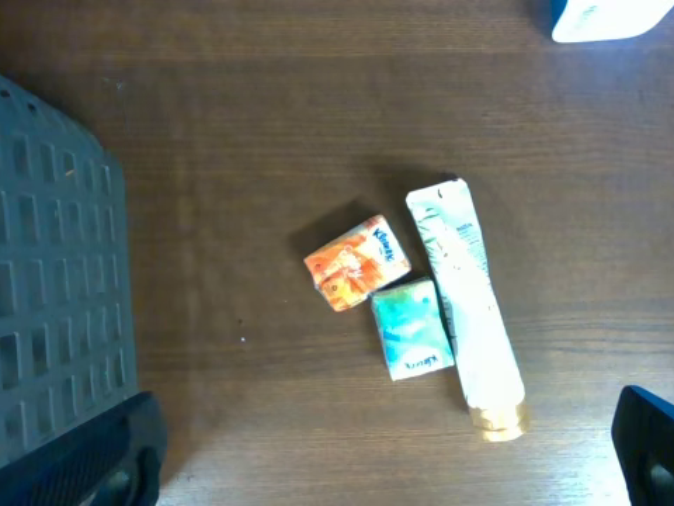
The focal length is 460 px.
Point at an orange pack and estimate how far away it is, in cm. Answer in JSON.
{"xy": [358, 262], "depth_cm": 37.3}
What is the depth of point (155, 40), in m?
0.387
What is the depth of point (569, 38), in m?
0.391
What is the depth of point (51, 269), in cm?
27.6
